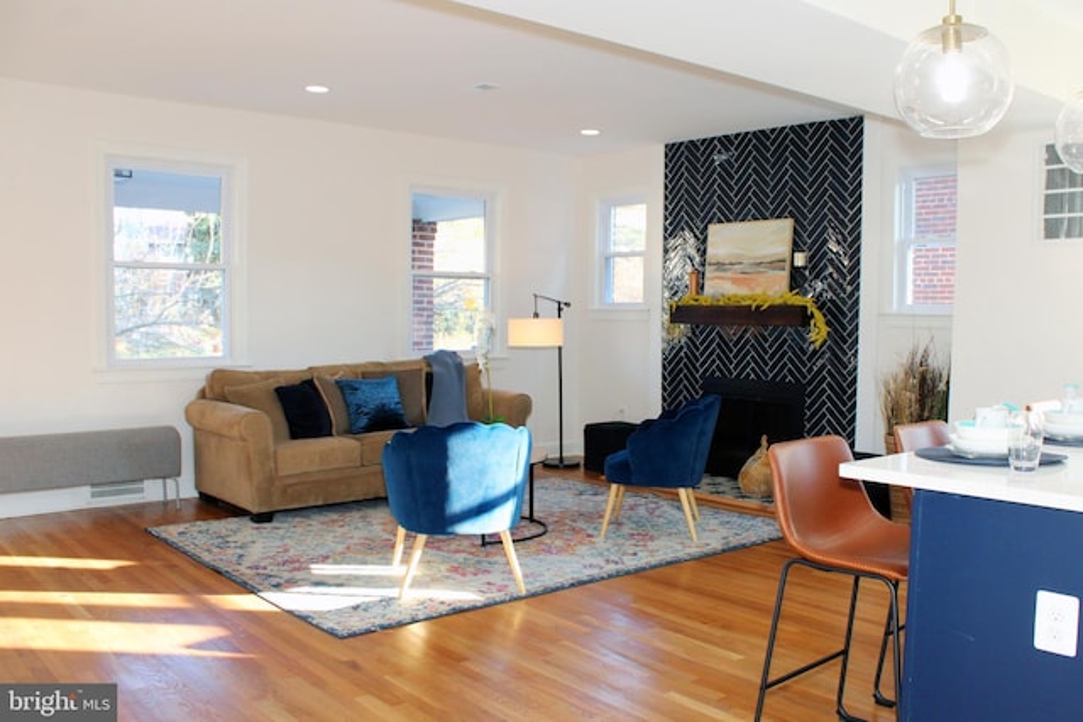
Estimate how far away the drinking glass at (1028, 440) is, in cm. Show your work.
Edges: (1026, 408), (1025, 472)
Actual size: about 16.8 cm
Size in the image = sqrt((1026 - 1025)^2 + (472 - 408)^2) = 64 px
Focal length: about 1030 px
Depth = focal length * actual size / size in the image = 1030 * 16.8 / 64 = 270.4 cm
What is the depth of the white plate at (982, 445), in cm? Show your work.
Edges: (949, 444), (1008, 444)
Actual size: about 16.5 cm
Size in the image = 1008 - 949 = 59 px
Depth = focal length * actual size / size in the image = 1030 * 16.5 / 59 = 288.1 cm
